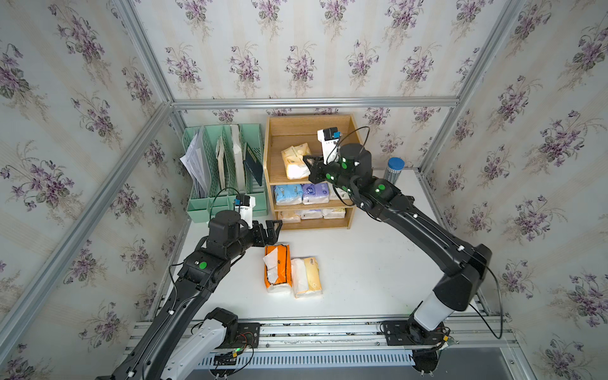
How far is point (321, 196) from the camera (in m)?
0.843
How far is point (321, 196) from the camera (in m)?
0.843
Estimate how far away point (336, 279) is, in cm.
87.9
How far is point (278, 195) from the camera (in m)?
0.859
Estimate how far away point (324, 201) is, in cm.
87.1
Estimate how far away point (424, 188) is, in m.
1.182
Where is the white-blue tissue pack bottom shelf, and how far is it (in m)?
(312, 213), 0.979 m
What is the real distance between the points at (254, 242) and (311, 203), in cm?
30.7
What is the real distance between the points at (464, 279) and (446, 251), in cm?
5.4
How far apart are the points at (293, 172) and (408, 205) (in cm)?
33.3
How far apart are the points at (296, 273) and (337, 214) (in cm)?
30.1
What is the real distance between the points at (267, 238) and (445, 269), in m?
0.420
